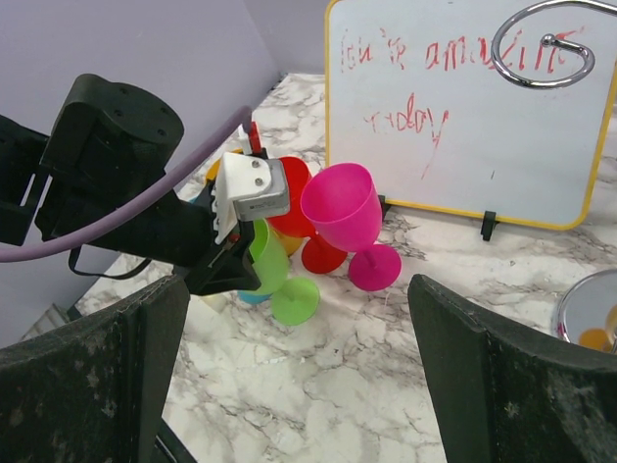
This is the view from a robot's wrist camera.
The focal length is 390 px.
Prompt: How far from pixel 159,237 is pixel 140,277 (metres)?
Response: 0.469 metres

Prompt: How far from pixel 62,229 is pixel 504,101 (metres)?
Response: 0.460 metres

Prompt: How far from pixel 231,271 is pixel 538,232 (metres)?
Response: 0.380 metres

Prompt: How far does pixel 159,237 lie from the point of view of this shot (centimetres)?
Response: 30.1 centimetres

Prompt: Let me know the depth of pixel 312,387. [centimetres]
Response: 47.3 centimetres

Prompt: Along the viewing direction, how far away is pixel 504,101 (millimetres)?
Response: 440 millimetres

